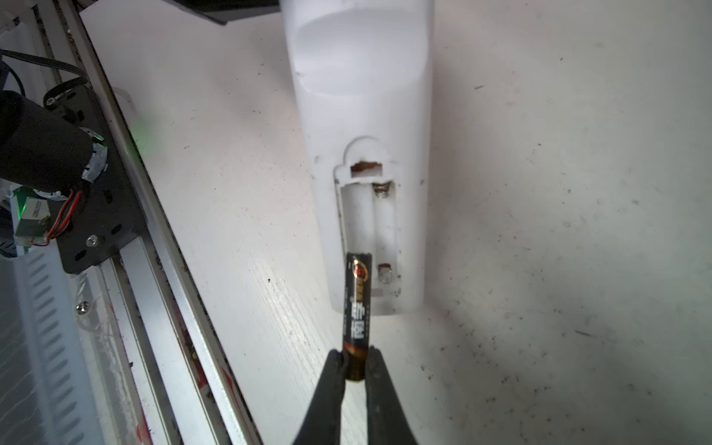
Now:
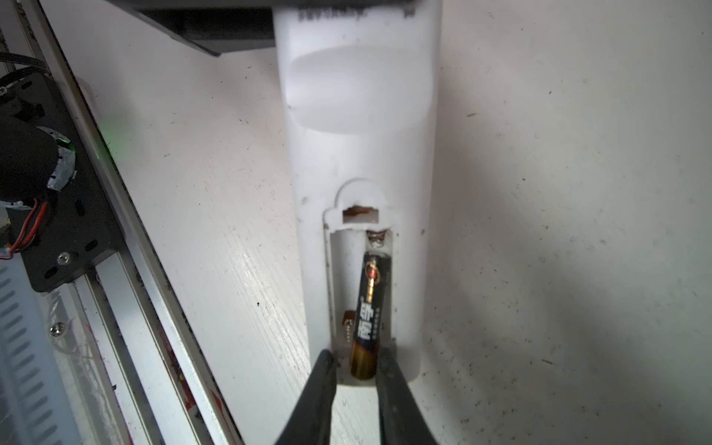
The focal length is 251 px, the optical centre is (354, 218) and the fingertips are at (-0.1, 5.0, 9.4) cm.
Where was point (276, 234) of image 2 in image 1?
[286, 212]
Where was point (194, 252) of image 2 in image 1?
[209, 234]
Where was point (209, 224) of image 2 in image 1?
[224, 207]
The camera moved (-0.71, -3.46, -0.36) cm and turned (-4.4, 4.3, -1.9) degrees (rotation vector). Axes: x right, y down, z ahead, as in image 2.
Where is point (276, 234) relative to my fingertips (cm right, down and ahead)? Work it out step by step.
Match in image 1: (286, 212)
Lens distortion: small
With the camera's turn undone = (286, 212) rotated by (4.4, -4.3, 1.9) degrees = (265, 190)
Disparity in y = 190 - 234 = -44 px
Pixels from centre = 190 - 218 = -28 px
Depth = (focal length * move down - pixels from centre * move ahead) / disparity = (251 * (-3.46) - (-28) * (-0.36)) / (-44) = (-868.46 - 10.08) / (-44) = -878.54 / (-44) = 20.0 cm
Right of the camera = (x - centre x) * depth / focal length = (276 - 354) * 20.0 / 251 = -6.2 cm
Down from the camera = (y - centre y) * depth / focal length = (234 - 218) * 20.0 / 251 = 1.3 cm
Offset = (right, down, depth) - fingertips = (-6.2, 1.3, 20.0) - (-0.1, 5.0, 9.4) = (-6.1, -3.7, 10.6) cm
Would closing now pinch that exact spot? no
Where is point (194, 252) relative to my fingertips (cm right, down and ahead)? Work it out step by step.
Match in image 1: (209, 234)
Lens distortion: small
With the camera's turn undone = (209, 234) rotated by (4.4, -4.3, 1.9) degrees = (183, 210)
Disparity in y = 210 - 252 = -42 px
Pixels from centre = 210 - 218 = -8 px
Depth = (focal length * move down - pixels from centre * move ahead) / disparity = (251 * (-3.46) - (-8) * (-0.36)) / (-42) = (-868.46 - 2.88) / (-42) = -871.34 / (-42) = 20.7 cm
Right of the camera ≈ -13.3 cm
Down from the camera ≈ 2.6 cm
Offset = (right, down, depth) - fingertips = (-13.3, 2.6, 20.7) - (-0.1, 5.0, 9.4) = (-13.2, -2.4, 11.3) cm
Would closing now pinch that exact spot? no
